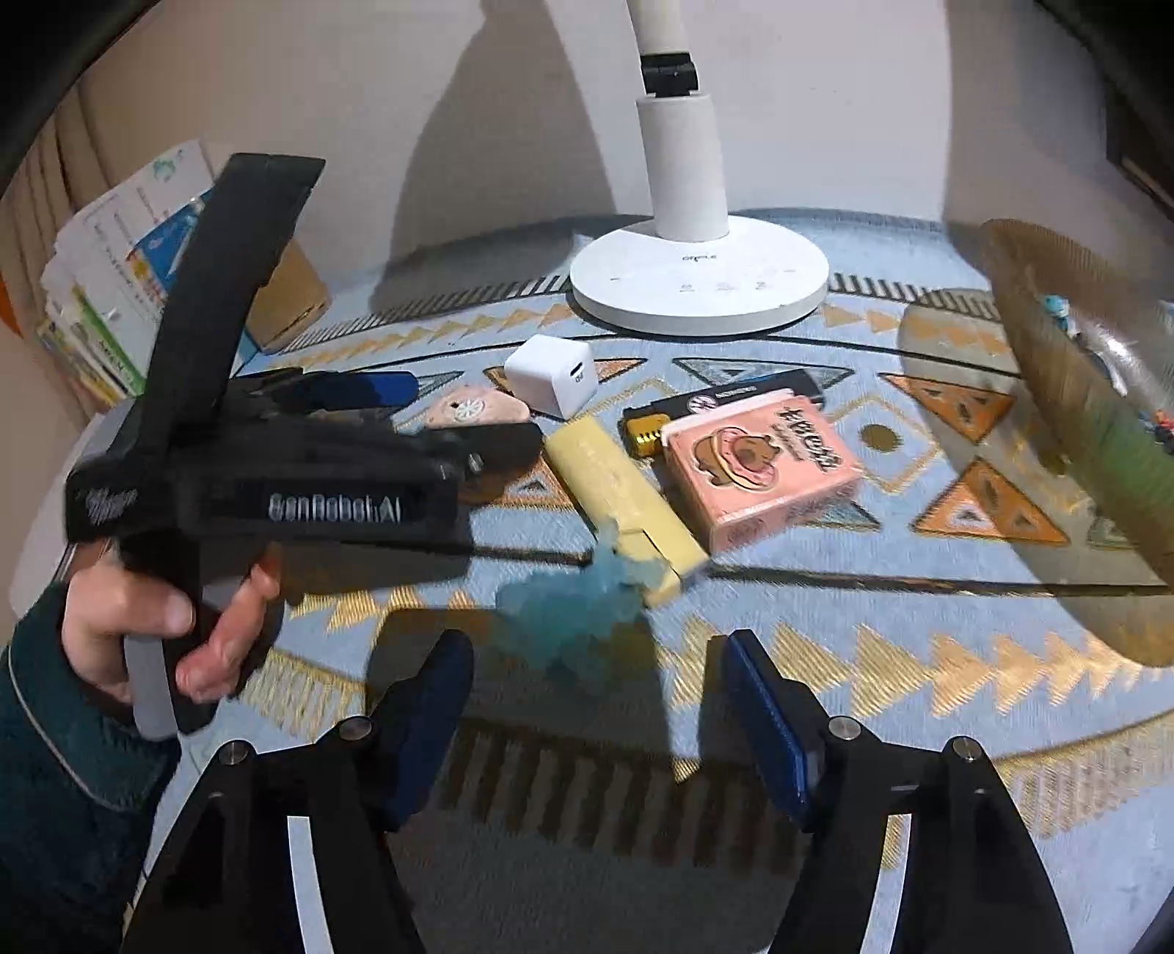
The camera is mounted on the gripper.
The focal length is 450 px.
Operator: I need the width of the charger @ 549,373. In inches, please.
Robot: I'd put it at 1.6 inches.
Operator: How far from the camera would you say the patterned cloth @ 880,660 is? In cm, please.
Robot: Roughly 10.9 centimeters from the viewpoint.
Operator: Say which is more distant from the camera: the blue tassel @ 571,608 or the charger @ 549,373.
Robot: The charger lies farther out.
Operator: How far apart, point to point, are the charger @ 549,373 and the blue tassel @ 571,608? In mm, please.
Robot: Around 97 millimeters, point to point.
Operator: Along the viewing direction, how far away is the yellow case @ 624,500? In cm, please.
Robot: The depth is 14.6 centimeters.
